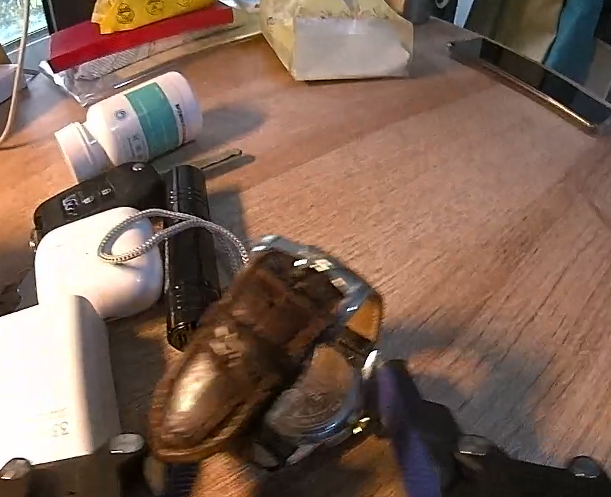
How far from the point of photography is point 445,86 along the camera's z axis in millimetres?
282

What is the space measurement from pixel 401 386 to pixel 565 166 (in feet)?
0.682

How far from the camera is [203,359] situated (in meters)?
0.073

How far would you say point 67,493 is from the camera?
0.190 ft

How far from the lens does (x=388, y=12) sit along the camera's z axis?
0.801ft

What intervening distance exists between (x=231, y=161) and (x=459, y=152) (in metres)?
0.132

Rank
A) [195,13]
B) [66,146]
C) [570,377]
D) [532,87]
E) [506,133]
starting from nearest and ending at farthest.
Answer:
[570,377] < [66,146] < [506,133] < [532,87] < [195,13]

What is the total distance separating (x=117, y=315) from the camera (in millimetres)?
133

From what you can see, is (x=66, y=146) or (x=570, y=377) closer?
(x=570, y=377)

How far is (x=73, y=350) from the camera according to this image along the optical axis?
0.335 ft

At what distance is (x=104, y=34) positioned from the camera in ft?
0.961

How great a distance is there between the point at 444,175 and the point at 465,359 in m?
0.107

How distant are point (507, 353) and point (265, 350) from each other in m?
0.105

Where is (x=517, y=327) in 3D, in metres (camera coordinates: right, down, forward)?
(0.084, 0.031, 0.140)

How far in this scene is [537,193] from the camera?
19.5 centimetres

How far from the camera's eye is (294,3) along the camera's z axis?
9.99 inches

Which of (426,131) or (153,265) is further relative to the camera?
(426,131)

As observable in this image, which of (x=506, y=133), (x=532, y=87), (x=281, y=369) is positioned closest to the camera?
(x=281, y=369)

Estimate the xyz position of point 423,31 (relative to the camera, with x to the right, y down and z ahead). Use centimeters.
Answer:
(13.1, -24.1, 38.2)

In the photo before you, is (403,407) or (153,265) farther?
(153,265)

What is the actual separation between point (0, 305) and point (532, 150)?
314 millimetres

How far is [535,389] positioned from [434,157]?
137 mm

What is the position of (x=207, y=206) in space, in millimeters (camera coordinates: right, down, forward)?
(-42, -18, 168)
